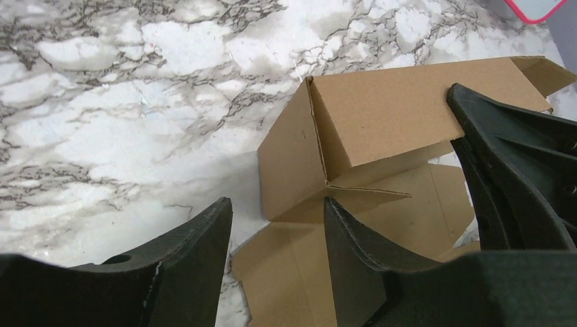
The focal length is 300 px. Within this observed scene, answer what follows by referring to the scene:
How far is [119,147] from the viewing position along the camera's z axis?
0.181 metres

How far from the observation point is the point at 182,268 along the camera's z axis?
79 mm

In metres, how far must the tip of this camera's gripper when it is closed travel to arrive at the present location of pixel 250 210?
0.067

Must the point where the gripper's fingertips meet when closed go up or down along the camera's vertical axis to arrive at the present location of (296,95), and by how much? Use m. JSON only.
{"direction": "up", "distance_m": 0.057}

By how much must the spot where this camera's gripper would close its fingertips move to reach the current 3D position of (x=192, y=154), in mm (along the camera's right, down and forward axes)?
(-60, -27, 52)

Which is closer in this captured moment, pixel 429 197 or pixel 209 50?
pixel 209 50

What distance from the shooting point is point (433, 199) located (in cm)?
30.2

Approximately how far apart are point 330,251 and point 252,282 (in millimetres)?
100

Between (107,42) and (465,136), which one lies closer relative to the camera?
(465,136)

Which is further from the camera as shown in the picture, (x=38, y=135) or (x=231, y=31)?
(x=231, y=31)

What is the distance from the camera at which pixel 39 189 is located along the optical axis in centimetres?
15.9

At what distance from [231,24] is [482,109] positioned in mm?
189

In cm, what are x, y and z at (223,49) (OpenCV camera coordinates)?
(-5.2, -9.0, 22.6)

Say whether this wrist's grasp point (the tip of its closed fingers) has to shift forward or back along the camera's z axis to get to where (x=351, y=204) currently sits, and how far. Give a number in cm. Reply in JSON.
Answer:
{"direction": "forward", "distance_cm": 5.4}

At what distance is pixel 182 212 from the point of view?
0.191 m

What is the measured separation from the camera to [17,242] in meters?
0.151

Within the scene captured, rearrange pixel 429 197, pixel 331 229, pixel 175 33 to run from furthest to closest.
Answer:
1. pixel 429 197
2. pixel 175 33
3. pixel 331 229

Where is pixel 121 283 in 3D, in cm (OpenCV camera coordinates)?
(-3.0, 2.0, 5.1)

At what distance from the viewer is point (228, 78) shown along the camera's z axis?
0.734 ft

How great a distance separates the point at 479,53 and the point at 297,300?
40.9 cm

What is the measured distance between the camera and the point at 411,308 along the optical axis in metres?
0.052

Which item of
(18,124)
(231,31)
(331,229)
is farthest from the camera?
(231,31)

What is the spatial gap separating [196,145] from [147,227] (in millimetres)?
61

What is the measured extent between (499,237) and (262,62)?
202 mm

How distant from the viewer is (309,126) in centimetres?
14.7

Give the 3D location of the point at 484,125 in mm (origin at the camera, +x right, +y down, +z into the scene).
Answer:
(107, -23, 162)

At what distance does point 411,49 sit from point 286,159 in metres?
0.252
